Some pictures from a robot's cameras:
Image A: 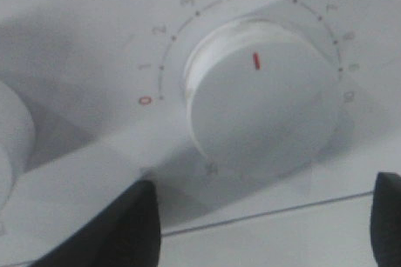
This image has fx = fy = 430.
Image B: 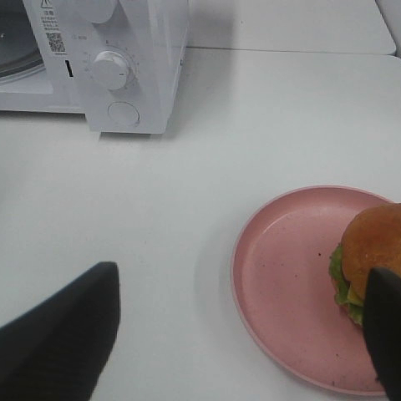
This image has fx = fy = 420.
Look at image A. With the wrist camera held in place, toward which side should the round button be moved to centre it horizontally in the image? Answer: left
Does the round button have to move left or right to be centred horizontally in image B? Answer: right
